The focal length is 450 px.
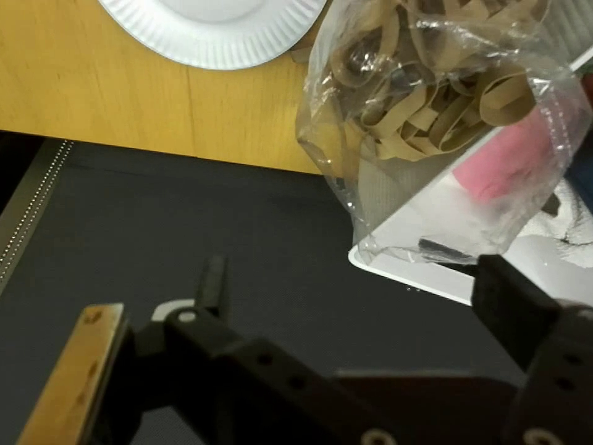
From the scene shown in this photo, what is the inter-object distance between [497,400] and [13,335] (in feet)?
1.852

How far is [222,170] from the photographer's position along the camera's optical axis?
61.0cm

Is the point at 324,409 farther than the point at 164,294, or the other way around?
the point at 164,294

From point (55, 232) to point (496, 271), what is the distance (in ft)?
1.880

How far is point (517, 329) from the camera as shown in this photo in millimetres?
138

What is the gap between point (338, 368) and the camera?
528 mm

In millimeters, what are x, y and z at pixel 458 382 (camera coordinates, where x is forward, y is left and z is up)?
(97, -34, -33)

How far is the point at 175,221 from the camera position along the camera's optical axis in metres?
0.595

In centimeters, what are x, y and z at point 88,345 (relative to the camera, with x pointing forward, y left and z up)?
(9.8, 4.6, -2.7)

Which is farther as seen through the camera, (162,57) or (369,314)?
(369,314)

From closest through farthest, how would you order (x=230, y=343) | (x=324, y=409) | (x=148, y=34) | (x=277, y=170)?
(x=324, y=409), (x=230, y=343), (x=148, y=34), (x=277, y=170)

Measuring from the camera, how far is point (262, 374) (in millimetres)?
86

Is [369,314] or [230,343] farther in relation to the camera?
[369,314]

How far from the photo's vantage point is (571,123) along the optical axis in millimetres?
196

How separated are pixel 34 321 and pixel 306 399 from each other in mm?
547

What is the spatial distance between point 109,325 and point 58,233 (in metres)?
0.544

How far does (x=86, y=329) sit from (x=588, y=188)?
450 millimetres

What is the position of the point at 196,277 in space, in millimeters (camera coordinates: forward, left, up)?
(564, 126, -69)

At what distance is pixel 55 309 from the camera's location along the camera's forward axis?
531mm

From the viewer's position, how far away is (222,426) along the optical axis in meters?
0.098

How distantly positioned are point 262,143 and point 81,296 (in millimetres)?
292

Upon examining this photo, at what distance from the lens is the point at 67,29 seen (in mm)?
458

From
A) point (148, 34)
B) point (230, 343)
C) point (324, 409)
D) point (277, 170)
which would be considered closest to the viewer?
point (324, 409)
